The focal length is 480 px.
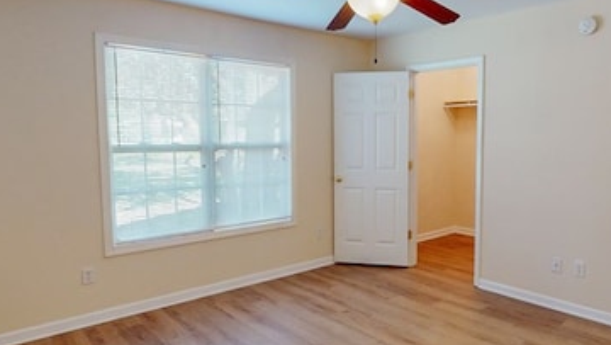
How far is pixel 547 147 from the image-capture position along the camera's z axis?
3449mm

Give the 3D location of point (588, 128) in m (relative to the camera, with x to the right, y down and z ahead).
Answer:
(2.06, -0.32, 3.18)

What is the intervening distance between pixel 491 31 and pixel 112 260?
3452 mm

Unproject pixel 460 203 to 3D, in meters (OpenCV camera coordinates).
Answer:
(2.12, 0.42, 6.23)

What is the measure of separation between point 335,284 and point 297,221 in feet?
2.47

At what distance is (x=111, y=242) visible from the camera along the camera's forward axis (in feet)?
12.4

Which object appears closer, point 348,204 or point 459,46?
point 459,46

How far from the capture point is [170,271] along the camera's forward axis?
4062 mm

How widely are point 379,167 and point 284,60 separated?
4.51 ft

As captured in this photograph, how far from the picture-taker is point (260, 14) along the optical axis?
4089mm

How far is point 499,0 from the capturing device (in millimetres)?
3360

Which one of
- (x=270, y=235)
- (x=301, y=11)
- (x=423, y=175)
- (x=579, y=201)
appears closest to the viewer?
(x=579, y=201)

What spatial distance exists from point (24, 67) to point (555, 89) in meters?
3.64

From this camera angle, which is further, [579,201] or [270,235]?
[270,235]

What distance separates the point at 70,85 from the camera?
11.7 feet

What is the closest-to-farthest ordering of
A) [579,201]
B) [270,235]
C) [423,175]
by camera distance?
1. [579,201]
2. [270,235]
3. [423,175]

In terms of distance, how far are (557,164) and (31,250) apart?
3.72m

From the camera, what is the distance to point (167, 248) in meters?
4.03

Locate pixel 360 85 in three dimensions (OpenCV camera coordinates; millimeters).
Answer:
(576, -869, 4759)

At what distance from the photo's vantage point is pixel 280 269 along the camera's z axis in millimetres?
4653

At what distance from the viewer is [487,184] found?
3.92 metres

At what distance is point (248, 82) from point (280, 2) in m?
0.92
